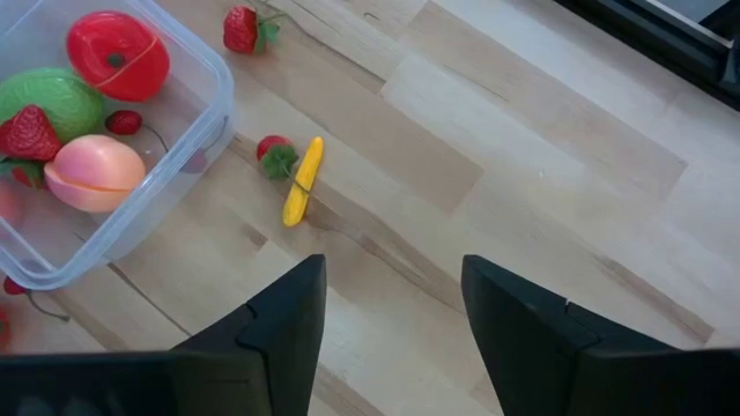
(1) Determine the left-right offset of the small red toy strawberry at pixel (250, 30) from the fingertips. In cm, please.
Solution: left: 9.6 cm
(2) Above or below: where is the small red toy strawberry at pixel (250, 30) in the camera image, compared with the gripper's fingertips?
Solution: above
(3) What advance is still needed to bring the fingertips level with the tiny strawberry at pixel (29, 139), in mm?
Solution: 139 mm
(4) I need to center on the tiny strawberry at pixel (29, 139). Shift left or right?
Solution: left
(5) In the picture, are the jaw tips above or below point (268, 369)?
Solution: above
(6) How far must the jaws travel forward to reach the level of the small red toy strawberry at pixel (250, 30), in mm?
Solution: 201 mm
